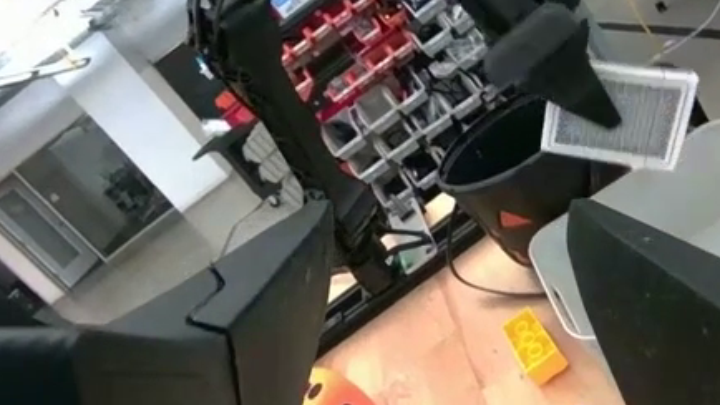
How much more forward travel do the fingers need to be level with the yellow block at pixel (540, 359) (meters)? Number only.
0.239
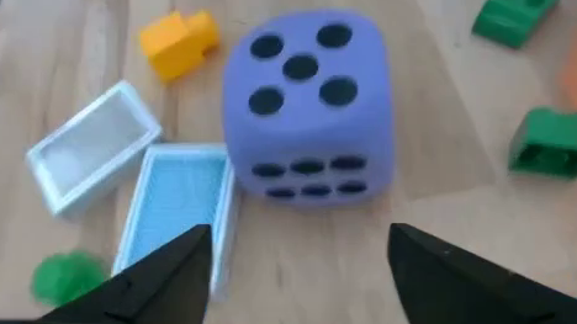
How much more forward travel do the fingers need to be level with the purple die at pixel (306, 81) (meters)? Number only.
0.086
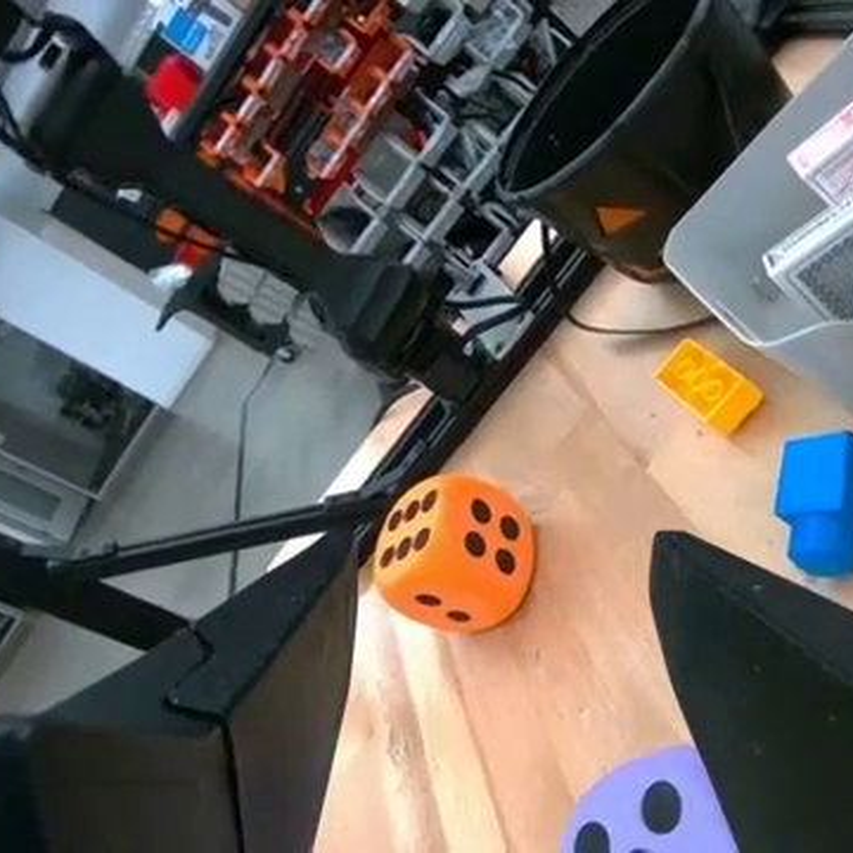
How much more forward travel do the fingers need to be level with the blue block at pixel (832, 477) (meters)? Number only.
0.197
